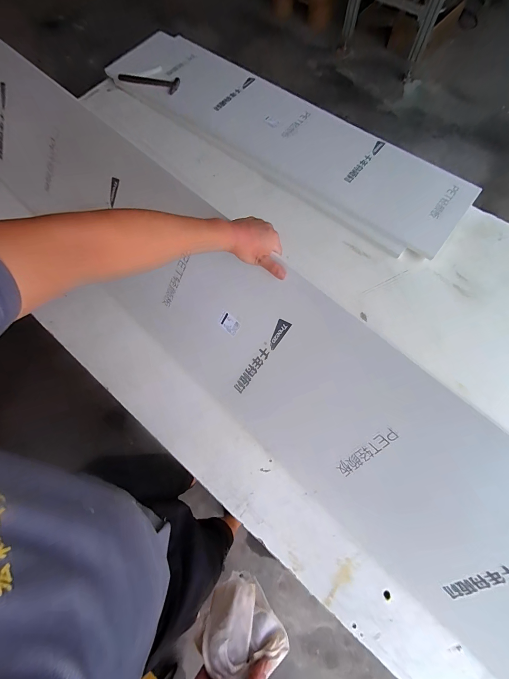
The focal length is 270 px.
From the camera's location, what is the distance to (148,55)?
105.1 cm

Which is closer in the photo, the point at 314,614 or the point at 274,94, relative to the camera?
the point at 274,94

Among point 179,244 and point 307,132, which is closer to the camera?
point 179,244

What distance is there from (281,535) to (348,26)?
3000 millimetres

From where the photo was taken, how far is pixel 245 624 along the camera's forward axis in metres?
0.412

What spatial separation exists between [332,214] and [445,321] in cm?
45.7

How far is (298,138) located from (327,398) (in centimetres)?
86.5

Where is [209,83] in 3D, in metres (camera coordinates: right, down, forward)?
(-0.164, -0.934, 0.998)

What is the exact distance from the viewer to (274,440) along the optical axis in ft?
2.174

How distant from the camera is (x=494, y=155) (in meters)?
1.766

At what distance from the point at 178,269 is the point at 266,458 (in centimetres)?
49.3

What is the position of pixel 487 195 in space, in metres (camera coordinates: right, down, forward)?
(1.513, -0.933, 1.775)

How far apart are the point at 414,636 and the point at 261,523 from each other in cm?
35.9

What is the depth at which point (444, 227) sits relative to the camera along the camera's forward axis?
0.804 meters

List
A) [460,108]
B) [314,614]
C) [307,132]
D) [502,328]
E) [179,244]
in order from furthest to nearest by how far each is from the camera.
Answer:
[460,108], [314,614], [307,132], [502,328], [179,244]

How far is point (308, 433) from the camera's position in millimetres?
664

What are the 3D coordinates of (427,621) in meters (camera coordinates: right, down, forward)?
(0.349, 0.570, 0.553)

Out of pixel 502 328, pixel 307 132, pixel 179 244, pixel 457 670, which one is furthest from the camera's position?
pixel 307 132

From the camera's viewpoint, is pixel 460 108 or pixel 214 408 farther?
pixel 460 108

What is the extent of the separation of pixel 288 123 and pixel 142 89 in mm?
571

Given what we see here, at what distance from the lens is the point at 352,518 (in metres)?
0.617

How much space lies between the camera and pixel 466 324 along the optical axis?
74.4 cm

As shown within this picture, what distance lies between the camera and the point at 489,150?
1.789 meters
